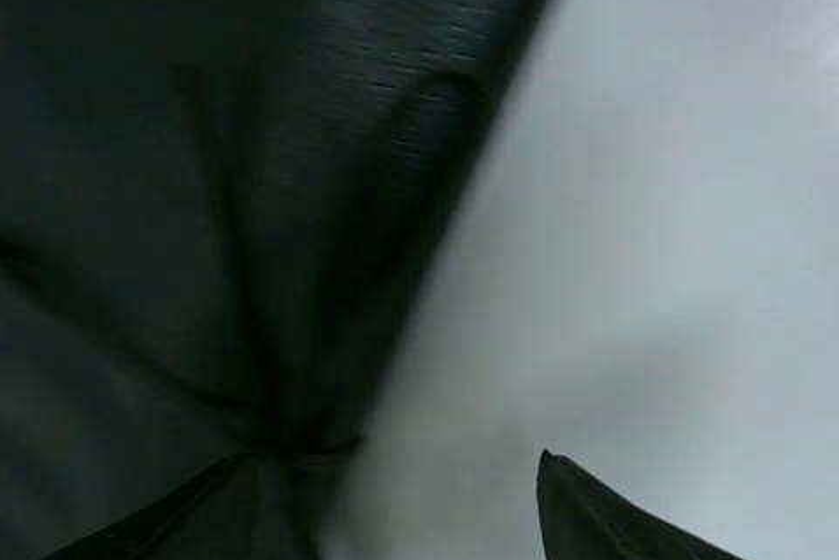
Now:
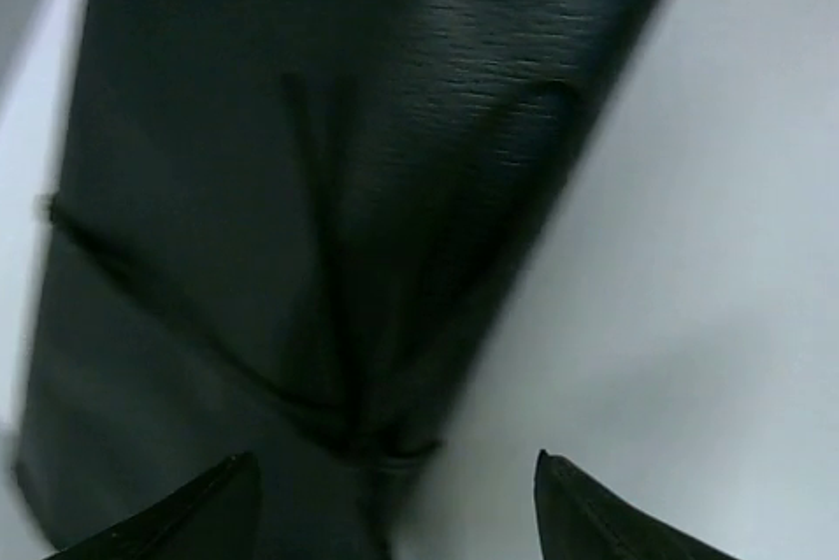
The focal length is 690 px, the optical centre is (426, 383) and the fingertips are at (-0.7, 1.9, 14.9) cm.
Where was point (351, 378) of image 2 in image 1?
[266, 374]
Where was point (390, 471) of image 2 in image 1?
[312, 468]
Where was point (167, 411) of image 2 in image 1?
[80, 414]
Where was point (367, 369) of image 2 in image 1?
[283, 365]
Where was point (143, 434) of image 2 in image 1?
[55, 439]
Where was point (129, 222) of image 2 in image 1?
[31, 217]
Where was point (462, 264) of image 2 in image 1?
[377, 258]
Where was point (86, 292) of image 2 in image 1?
out of view
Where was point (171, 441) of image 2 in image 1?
[85, 445]
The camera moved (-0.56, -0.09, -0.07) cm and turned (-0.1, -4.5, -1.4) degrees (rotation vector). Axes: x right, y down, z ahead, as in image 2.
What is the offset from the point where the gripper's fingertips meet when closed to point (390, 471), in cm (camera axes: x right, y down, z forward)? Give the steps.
In image 1: (312, 468)
Lens distortion: small
Without the rotation = (312, 468) rotated by (0.1, 4.5, 1.4) degrees = (365, 464)
Shift in x = 365 - 390 = -25 px
Pixels from centre = 365 - 426 = -61 px
Depth = (focal length * move right - pixels from centre * move ahead) / shift = (690 * (-0.56) - (-61) * (-0.07)) / (-25) = (-386.4 - 4.27) / (-25) = -390.67 / (-25) = 15.6 cm
Right of the camera = (x - centre x) * depth / focal length = (390 - 426) * 15.6 / 690 = -0.8 cm
Down from the camera = (y - centre y) * depth / focal length = (471 - 383) * 15.6 / 690 = 2.0 cm
Offset = (right, down, depth) - fingertips = (-0.8, 2.0, 15.6) - (-0.7, 1.9, 14.9) = (-0.1, 0.1, 0.7) cm
Between the fingers? yes
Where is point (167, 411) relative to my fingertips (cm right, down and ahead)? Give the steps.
In image 1: (80, 414)
Lens distortion: small, but the shift is too small to rely on once the turn is undone
Depth: about 17.6 cm
Right of the camera = (x - centre x) * depth / focal length = (167 - 426) * 17.6 / 690 = -6.6 cm
Down from the camera = (y - centre y) * depth / focal length = (411 - 383) * 17.6 / 690 = 0.7 cm
Offset = (right, down, depth) - fingertips = (-6.6, 0.7, 17.6) - (-0.7, 1.9, 14.9) = (-5.9, -1.2, 2.7) cm
Between the fingers? no
